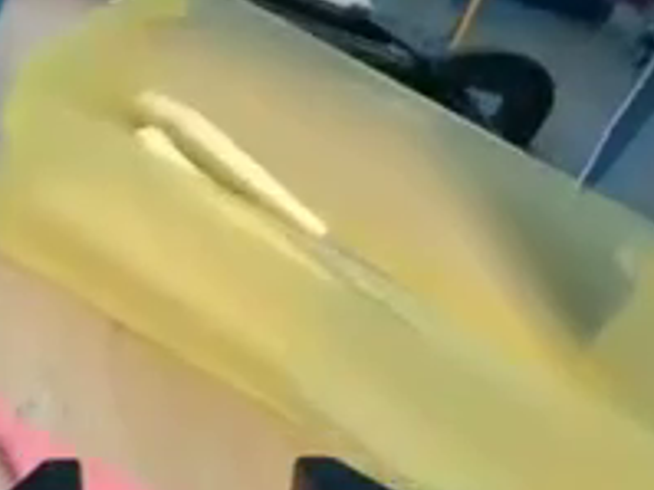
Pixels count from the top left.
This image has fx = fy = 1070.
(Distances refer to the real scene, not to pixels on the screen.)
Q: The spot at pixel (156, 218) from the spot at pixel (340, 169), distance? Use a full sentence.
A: The estimated distance from the spot at pixel (340, 169) to the spot at pixel (156, 218) is 7.4 in.
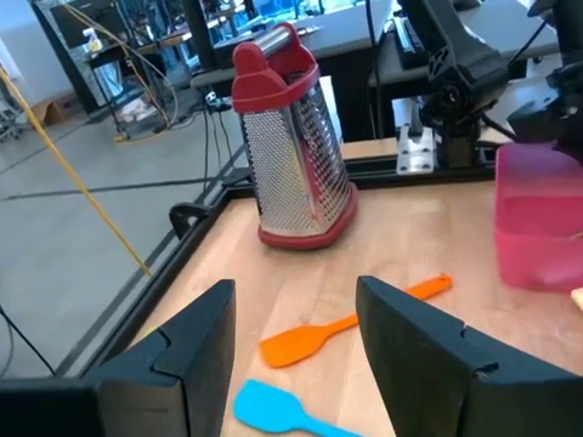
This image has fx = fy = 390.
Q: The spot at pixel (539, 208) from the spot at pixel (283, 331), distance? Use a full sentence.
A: The estimated distance from the spot at pixel (283, 331) to the spot at pixel (539, 208) is 12.9 in.
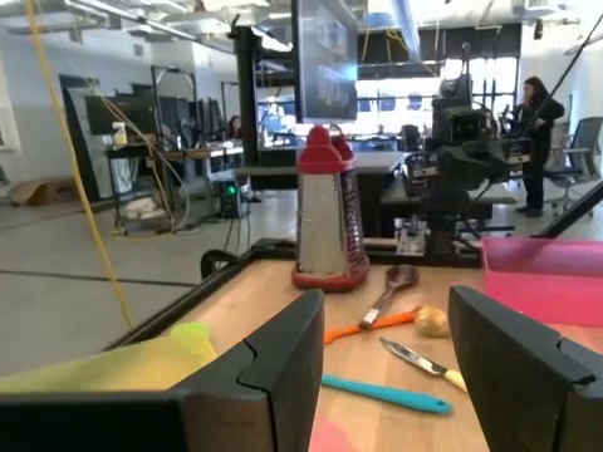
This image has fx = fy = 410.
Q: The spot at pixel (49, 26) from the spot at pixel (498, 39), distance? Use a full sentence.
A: The estimated distance from the spot at pixel (498, 39) to the spot at pixel (49, 26) is 216.4 in.
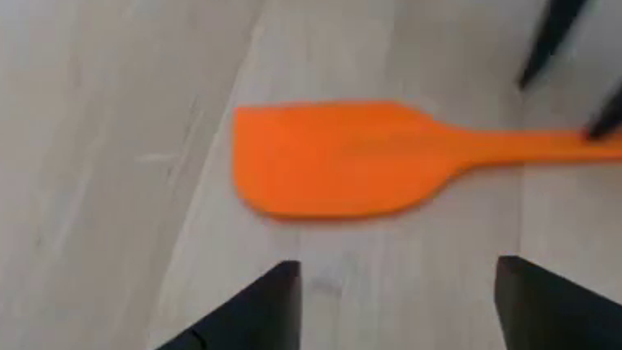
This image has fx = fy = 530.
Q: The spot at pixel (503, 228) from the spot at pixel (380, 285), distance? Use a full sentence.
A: The estimated distance from the spot at pixel (380, 285) to the spot at pixel (503, 228) is 1.5 in.
